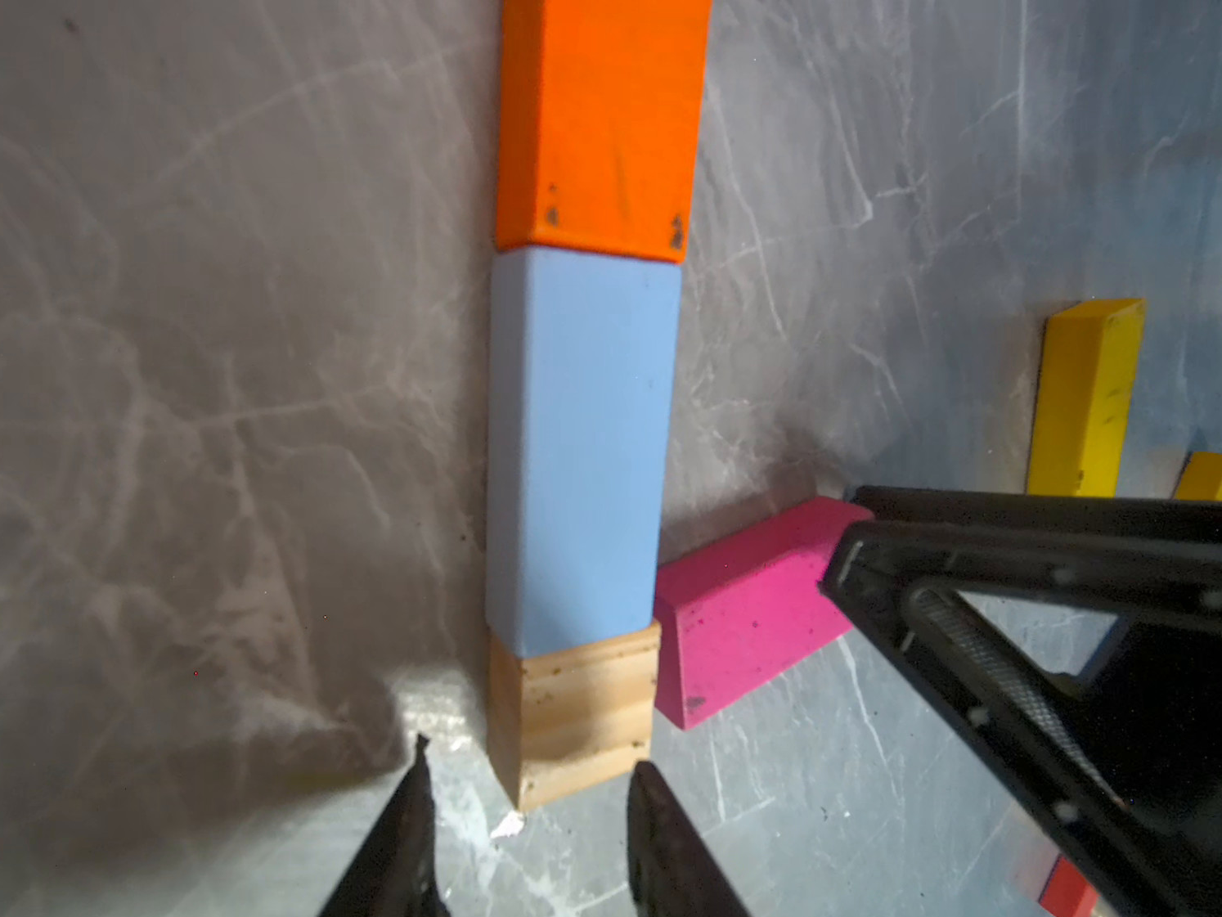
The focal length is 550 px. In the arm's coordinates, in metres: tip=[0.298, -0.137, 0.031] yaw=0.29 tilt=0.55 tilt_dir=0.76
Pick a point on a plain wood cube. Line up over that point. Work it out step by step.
Plain wood cube: pixel (576, 714)
Where the gripper would land: (528, 783)
Offset right in the image: about 0.009 m
Offset up in the image: about 0.011 m
Image right, in the arm's axes = (cos(yaw), sin(yaw)) = (cos(0.29), sin(0.29)) = (0.958, 0.286)
Image up, in the arm's axes = (-sin(yaw), cos(yaw)) = (-0.286, 0.958)
Move = offset right * image right + offset up * image up = 0.009 * (0.958, 0.286) + 0.011 * (-0.286, 0.958) = (0.005, 0.013) m
Target = tip + move = (0.298, -0.137) + (0.005, 0.013) = (0.303, -0.124) m
Length of the move = sqrt(0.005^2 + 0.013^2) = 0.014 m
Lined up before moving (within 0.02 m)? 0.014 < 0.02, so yes
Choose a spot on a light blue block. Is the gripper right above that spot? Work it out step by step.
Light blue block: pixel (585, 441)
Where the gripper would land: (528, 783)
Offset right in the image: about 0.010 m
Offset up in the image: about 0.058 m
Image right, in the arm's axes = (cos(yaw), sin(yaw)) = (cos(0.29), sin(0.29)) = (0.958, 0.286)
Image up, in the arm's axes = (-sin(yaw), cos(yaw)) = (-0.286, 0.958)
Move = offset right * image right + offset up * image up = 0.010 * (0.958, 0.286) + 0.058 * (-0.286, 0.958) = (-0.007, 0.058) m
Target = tip + move = (0.298, -0.137) + (-0.007, 0.058) = (0.291, -0.079) m
Length of the move = sqrt((-0.007)^2 + 0.058^2) = 0.058 m
Lined up (within 0.02 m)? 0.058 >= 0.02, so no
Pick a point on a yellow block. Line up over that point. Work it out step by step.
Yellow block: pixel (1084, 400)
Where the gripper would land: (528, 783)
Offset right in the image: about 0.199 m
Offset up in the image: about 0.055 m
Image right, in the arm's axes = (cos(yaw), sin(yaw)) = (cos(0.29), sin(0.29)) = (0.958, 0.286)
Image up, in the arm's axes = (-sin(yaw), cos(yaw)) = (-0.286, 0.958)
Move = offset right * image right + offset up * image up = 0.199 * (0.958, 0.286) + 0.055 * (-0.286, 0.958) = (0.175, 0.110) m
Target = tip + move = (0.298, -0.137) + (0.175, 0.110) = (0.473, -0.027) m
Length of the move = sqrt(0.175^2 + 0.110^2) = 0.207 m
Lined up before moving (within 0.02 m)? 0.207 >= 0.02, so no
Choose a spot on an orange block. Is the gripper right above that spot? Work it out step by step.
Orange block: pixel (600, 127)
Where the gripper would land: (528, 783)
Offset right in the image: about 0.011 m
Offset up in the image: about 0.099 m
Image right, in the arm's axes = (cos(yaw), sin(yaw)) = (cos(0.29), sin(0.29)) = (0.958, 0.286)
Image up, in the arm's axes = (-sin(yaw), cos(yaw)) = (-0.286, 0.958)
Move = offset right * image right + offset up * image up = 0.011 * (0.958, 0.286) + 0.099 * (-0.286, 0.958) = (-0.018, 0.098) m
Target = tip + move = (0.298, -0.137) + (-0.018, 0.098) = (0.280, -0.039) m
Length of the move = sqrt((-0.018)^2 + 0.098^2) = 0.100 m
Lined up (within 0.02 m)? 0.100 >= 0.02, so no
